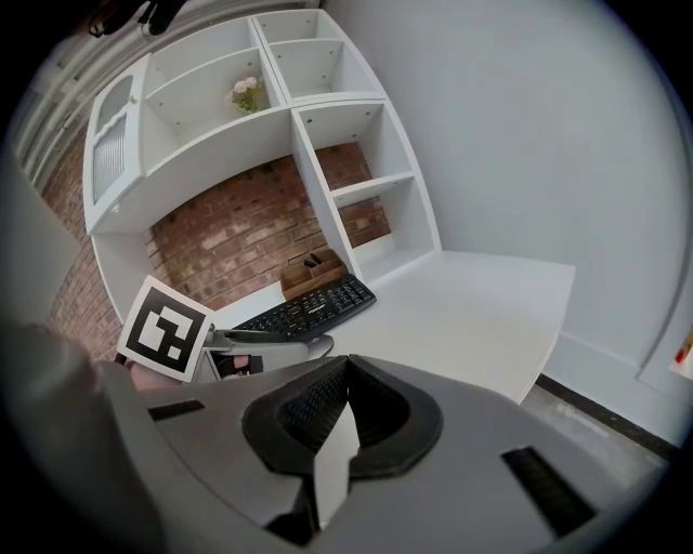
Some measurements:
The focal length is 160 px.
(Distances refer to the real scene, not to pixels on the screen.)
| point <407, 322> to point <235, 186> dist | 75.0 centimeters. |
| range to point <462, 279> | 29.8 centimeters. |
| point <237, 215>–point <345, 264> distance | 48.5 centimeters. |
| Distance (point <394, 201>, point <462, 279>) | 37.9 centimeters. |
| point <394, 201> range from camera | 55.1 centimeters. |
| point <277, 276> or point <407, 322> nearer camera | Point <407, 322>. |
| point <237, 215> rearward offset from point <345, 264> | 8.8 centimeters. |
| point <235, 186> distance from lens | 53.2 centimeters. |
